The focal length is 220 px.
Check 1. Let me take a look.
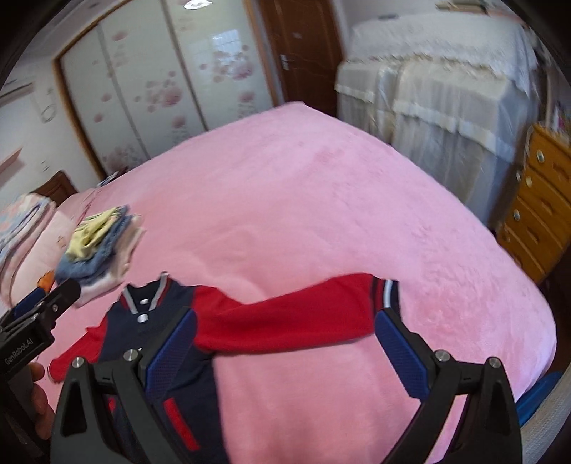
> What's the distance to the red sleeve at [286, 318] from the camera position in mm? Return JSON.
{"result_mm": 285}
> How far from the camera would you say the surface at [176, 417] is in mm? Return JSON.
{"result_mm": 198}
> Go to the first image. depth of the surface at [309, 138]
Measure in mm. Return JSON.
{"result_mm": 721}
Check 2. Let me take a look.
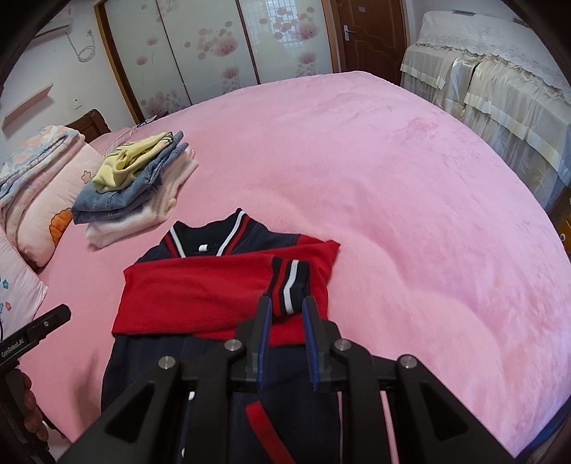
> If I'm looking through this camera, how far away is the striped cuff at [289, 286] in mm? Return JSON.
{"result_mm": 224}
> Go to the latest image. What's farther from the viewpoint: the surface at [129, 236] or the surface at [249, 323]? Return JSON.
{"result": "surface at [129, 236]"}
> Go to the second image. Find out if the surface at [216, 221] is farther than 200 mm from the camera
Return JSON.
{"result": true}
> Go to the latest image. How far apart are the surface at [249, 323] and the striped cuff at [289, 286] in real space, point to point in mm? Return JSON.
{"result_mm": 134}
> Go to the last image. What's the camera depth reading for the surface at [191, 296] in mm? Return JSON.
{"result_mm": 242}
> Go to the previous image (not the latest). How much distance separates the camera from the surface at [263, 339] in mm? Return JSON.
{"result_mm": 274}
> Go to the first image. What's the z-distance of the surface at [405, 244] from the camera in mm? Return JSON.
{"result_mm": 330}
